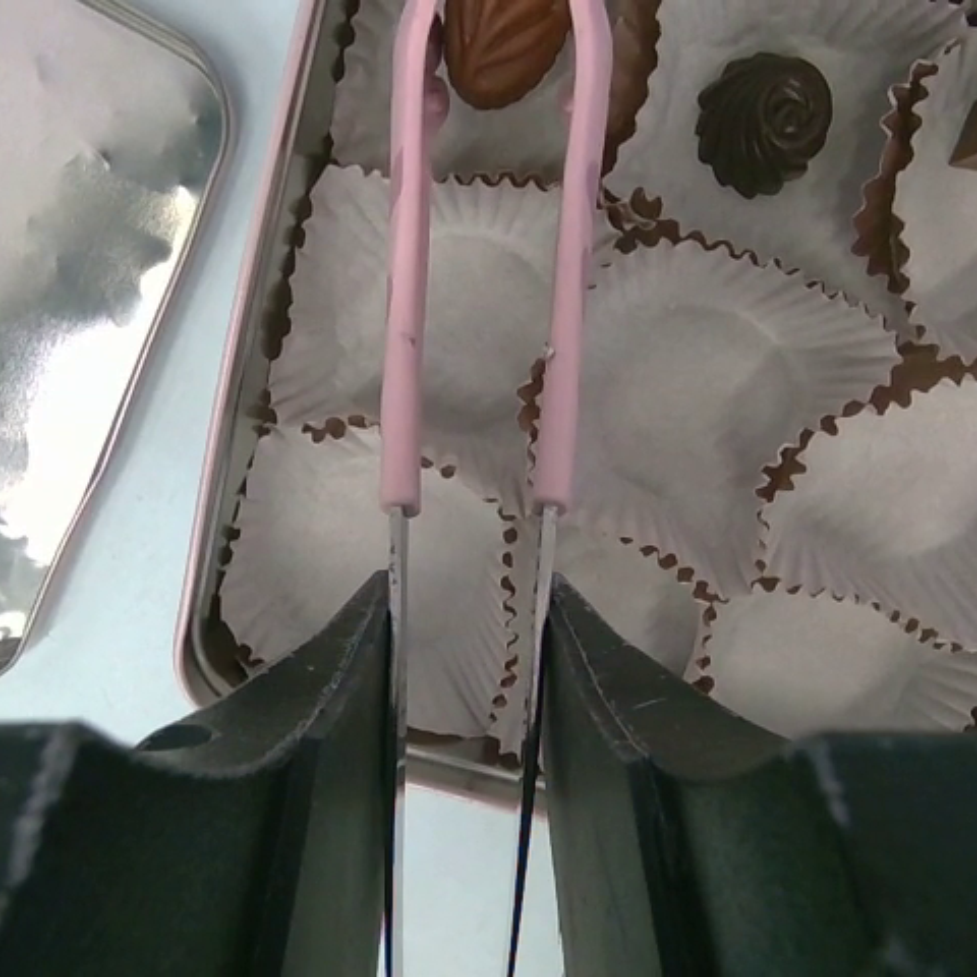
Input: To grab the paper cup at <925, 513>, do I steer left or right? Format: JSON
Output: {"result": "right"}
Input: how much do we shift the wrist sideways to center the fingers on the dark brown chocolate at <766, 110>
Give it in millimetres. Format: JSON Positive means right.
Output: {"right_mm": 62}
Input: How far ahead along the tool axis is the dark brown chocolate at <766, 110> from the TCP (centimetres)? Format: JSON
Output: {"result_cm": 9}
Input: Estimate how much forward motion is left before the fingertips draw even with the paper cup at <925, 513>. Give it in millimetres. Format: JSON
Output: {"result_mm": 38}
